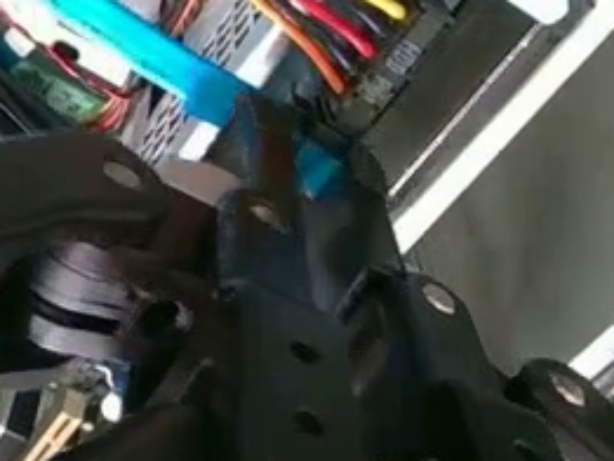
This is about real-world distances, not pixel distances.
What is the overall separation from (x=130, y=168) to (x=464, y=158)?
7.1cm

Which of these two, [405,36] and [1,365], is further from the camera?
[405,36]

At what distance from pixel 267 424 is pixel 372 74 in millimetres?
80

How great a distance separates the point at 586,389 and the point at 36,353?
70 mm

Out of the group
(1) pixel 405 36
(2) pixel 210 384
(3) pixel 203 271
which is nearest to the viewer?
(2) pixel 210 384

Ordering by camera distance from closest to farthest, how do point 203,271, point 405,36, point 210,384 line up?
1. point 210,384
2. point 203,271
3. point 405,36

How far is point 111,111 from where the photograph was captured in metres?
0.247

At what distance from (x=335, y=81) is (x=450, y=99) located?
0.022 meters

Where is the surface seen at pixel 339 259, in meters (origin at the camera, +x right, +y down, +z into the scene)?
(0.005, 0.004, 0.138)

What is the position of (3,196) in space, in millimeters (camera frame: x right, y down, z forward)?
(-31, -4, 94)

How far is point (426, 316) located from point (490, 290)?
0.135m

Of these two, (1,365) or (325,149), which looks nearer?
(1,365)

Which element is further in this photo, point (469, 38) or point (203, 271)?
point (469, 38)

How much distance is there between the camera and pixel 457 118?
0.529 ft

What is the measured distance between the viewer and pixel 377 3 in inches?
5.71

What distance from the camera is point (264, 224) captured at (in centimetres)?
11.6

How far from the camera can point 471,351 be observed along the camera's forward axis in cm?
11.9

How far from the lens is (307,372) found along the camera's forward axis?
0.088 metres

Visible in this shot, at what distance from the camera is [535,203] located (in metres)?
0.250

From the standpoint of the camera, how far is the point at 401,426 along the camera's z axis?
109mm

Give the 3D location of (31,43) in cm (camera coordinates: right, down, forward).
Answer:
(-7.2, -4.9, 24.0)

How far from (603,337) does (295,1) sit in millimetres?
83

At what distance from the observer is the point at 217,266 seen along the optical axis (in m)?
0.110
